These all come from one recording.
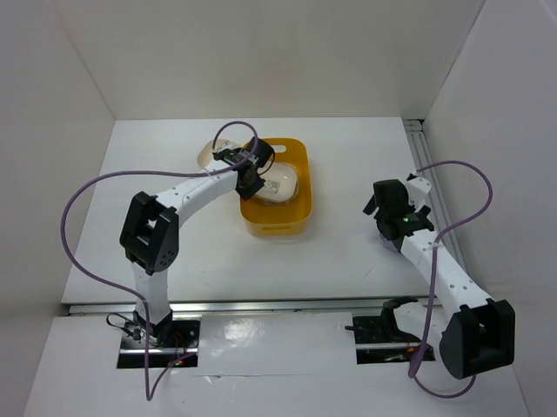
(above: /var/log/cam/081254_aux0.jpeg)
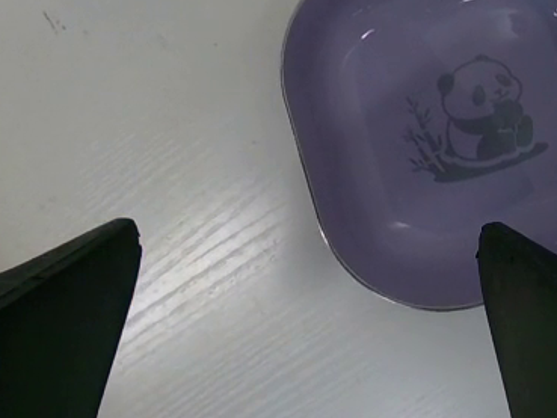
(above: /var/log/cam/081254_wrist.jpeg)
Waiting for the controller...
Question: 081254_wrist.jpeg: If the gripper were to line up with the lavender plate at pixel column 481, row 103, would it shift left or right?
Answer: Right

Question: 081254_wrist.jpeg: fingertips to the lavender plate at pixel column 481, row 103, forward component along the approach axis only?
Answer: 4.1 inches

